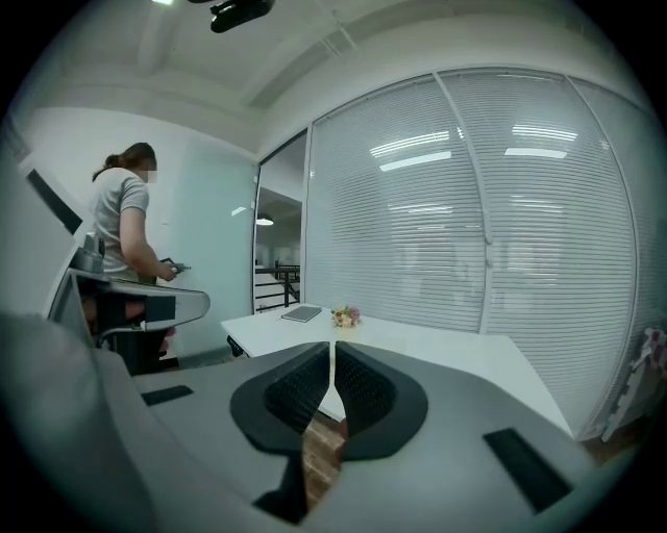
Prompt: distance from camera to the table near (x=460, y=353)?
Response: 41.5 centimetres

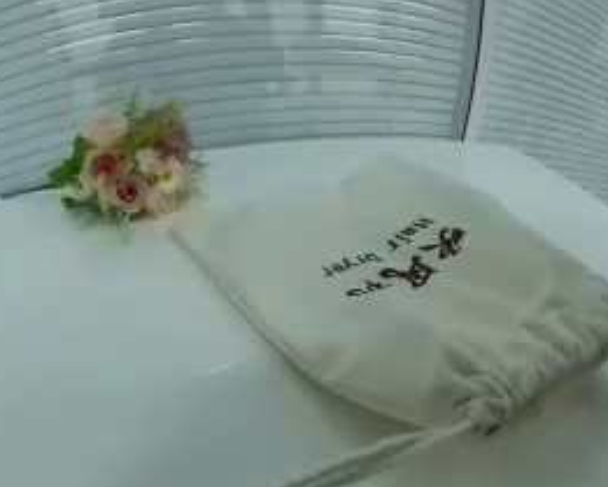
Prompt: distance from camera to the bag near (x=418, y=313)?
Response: 23.3 centimetres

